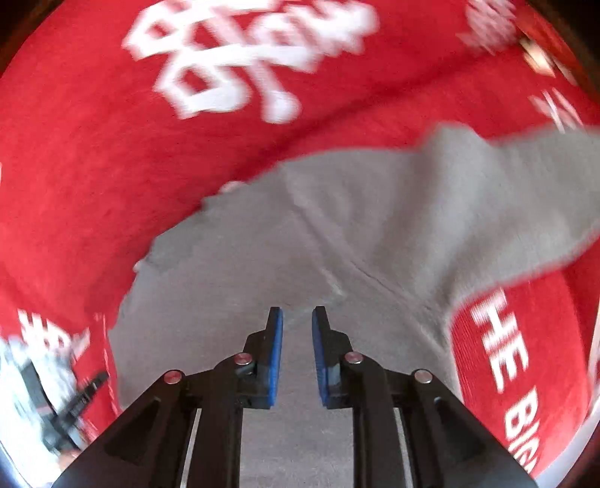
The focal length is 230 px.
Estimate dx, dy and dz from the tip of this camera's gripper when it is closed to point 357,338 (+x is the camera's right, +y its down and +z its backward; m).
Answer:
(0.038, 0.017, -0.009)

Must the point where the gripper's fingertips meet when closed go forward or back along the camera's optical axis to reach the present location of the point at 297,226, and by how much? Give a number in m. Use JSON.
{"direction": "forward", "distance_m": 0.053}

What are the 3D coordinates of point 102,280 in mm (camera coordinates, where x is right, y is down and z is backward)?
(-345, 46, -301)

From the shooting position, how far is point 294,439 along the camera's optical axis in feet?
0.43

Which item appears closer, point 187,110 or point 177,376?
point 177,376

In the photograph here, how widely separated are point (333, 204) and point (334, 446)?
181 millimetres

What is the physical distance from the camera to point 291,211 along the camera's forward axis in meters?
0.19

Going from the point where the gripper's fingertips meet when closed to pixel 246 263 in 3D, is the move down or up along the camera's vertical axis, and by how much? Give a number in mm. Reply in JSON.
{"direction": "up", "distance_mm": 29}

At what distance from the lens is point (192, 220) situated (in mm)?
266

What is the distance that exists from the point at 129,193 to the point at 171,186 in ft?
0.18

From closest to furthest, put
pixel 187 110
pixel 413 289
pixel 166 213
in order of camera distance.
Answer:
pixel 413 289 < pixel 187 110 < pixel 166 213

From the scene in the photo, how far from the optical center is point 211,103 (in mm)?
169

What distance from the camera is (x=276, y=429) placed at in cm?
13.8

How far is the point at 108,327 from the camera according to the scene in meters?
0.36

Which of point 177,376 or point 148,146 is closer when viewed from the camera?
point 177,376

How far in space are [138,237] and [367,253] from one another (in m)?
0.29

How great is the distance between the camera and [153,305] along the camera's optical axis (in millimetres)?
244

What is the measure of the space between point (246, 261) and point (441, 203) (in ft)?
0.52

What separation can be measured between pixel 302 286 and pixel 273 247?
1.66 inches

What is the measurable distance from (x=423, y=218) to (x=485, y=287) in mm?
63

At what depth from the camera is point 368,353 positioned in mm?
132

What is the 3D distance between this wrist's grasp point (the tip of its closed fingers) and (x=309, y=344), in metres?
0.03

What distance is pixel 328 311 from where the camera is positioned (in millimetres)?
152

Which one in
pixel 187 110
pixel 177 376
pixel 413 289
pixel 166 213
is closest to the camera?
pixel 177 376

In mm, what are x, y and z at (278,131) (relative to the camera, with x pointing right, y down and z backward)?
(-20, -131, -222)

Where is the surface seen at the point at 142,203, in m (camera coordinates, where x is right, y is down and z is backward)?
(-0.183, -0.061, -0.226)

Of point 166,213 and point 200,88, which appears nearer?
point 200,88
